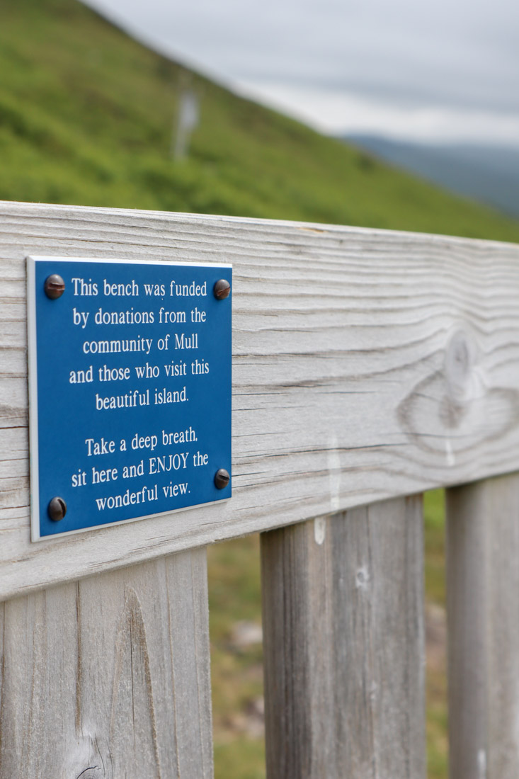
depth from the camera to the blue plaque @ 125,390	15.0 inches
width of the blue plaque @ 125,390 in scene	3.9 inches
